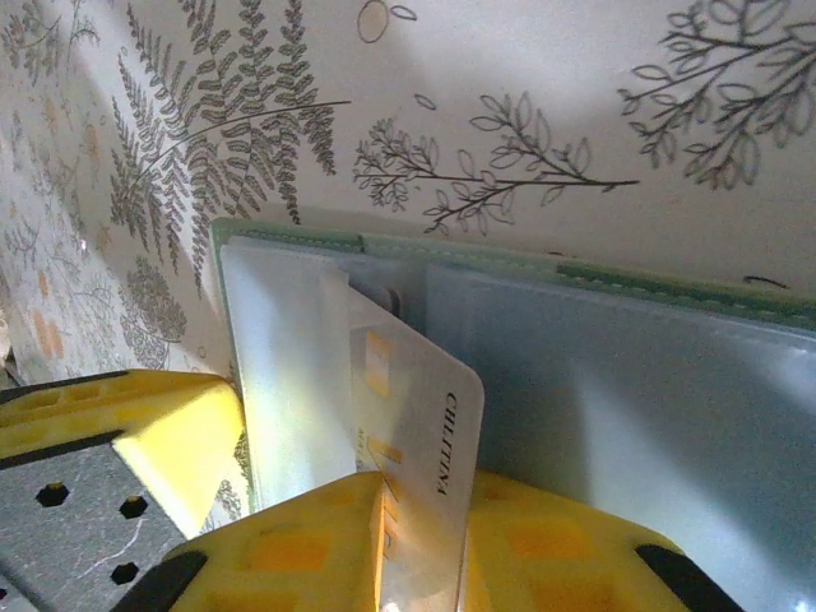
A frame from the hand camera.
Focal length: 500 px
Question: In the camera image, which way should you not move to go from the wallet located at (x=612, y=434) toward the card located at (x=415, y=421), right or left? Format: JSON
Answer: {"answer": "right"}

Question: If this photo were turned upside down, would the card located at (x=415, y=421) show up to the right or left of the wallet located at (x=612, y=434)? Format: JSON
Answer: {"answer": "right"}

